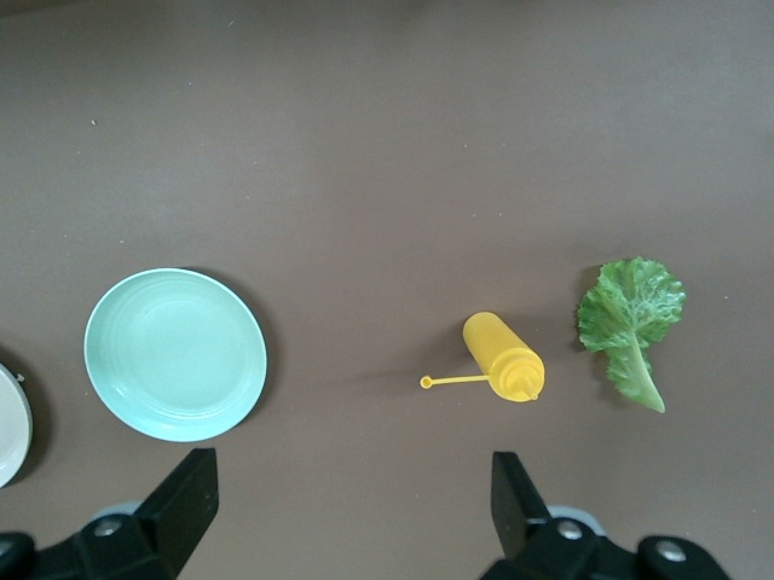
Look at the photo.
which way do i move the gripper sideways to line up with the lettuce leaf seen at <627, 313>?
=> right
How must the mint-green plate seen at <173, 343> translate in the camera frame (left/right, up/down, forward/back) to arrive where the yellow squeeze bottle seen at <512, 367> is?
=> right 34.5 cm, down 0.4 cm, back 13.9 cm
